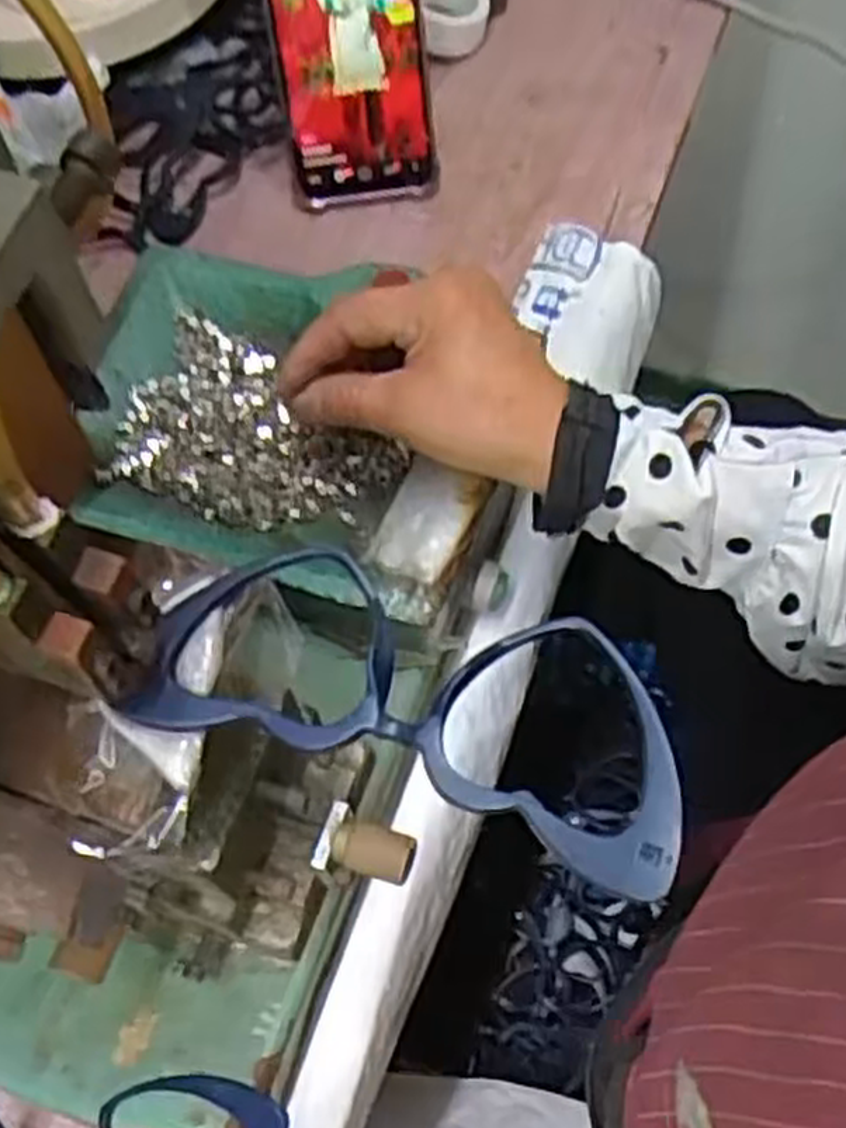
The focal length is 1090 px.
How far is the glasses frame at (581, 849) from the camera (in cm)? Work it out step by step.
Edges: (161, 615), (684, 805)
Actual span ~ 14.0 cm
Span in pixels = sqrt((684 - 161)**2 + (805 - 615)**2) = 556 px
Distance from the camera = focal length * actual span / span in pixels = 1090 * 14.0 / 556 = 27.4 cm
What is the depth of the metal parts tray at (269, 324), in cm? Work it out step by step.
Edges: (99, 377), (493, 491)
Actual span ~ 17.6 cm
Span in pixels = sqrt((493 - 99)**2 + (491 - 377)**2) = 410 px
Distance from the camera = focal length * actual span / span in pixels = 1090 * 17.6 / 410 = 46.8 cm
